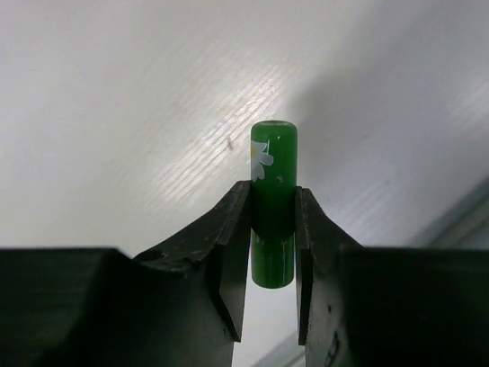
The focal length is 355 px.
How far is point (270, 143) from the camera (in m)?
0.130
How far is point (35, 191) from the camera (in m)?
0.219
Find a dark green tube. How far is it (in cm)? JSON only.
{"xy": [271, 152], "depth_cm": 13.1}
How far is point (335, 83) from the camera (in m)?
0.187
